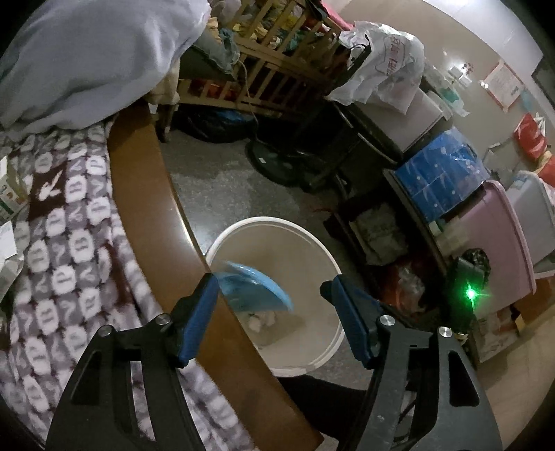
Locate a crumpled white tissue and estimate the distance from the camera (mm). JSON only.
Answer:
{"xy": [269, 318], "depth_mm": 473}

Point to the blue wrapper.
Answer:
(255, 290)

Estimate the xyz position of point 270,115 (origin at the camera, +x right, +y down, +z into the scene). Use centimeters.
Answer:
(-2.0, -58.1, 101.4)

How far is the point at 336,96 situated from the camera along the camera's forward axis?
0.725 m

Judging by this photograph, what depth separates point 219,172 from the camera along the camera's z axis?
0.891 metres

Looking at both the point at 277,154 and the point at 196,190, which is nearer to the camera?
the point at 196,190

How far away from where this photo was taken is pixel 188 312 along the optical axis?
0.077 m

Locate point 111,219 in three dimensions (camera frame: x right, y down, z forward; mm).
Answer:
(-141, -6, 146)

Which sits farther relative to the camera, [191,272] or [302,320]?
[302,320]

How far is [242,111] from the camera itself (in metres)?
0.922

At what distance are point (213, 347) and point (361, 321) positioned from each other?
0.418 ft

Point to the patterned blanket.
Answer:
[62, 250]

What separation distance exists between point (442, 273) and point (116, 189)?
95.0 cm

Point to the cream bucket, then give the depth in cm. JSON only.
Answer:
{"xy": [323, 250], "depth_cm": 39.9}

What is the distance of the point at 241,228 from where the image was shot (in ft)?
1.111

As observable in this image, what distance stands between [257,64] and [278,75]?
0.460 feet

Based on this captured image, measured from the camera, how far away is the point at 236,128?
94.8 cm

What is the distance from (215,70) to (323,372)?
0.935 meters

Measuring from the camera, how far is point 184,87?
0.649 metres

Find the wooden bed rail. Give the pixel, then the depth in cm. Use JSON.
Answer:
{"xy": [149, 194], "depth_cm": 18.8}

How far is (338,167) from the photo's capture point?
1172 millimetres
